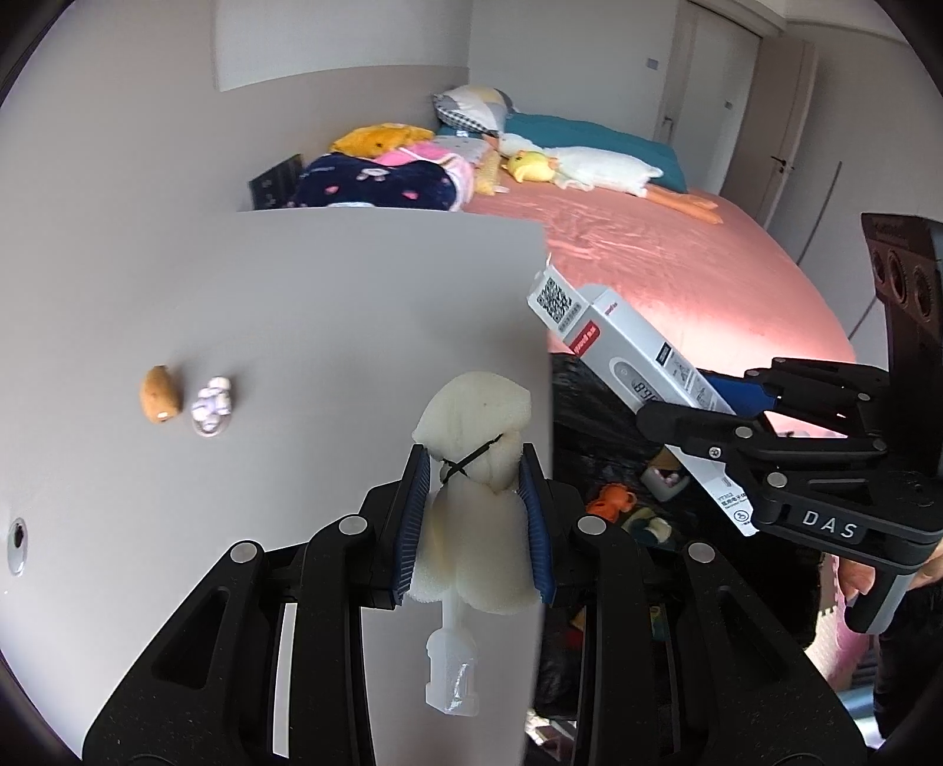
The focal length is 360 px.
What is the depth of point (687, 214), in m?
1.33
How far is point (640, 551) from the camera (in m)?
0.07
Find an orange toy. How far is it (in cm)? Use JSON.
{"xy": [617, 501], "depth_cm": 47.5}
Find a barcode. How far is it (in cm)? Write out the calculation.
Pixel: (554, 301)
Opposite edges: (542, 289), (568, 315)
Span in the image = sqrt((568 - 542)^2 + (315 - 289)^2) = 37 px
Real span: about 1.6 cm
Depth = focal length * real span / span in the image = 360 * 1.6 / 37 = 15.6 cm
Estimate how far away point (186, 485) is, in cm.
18.0
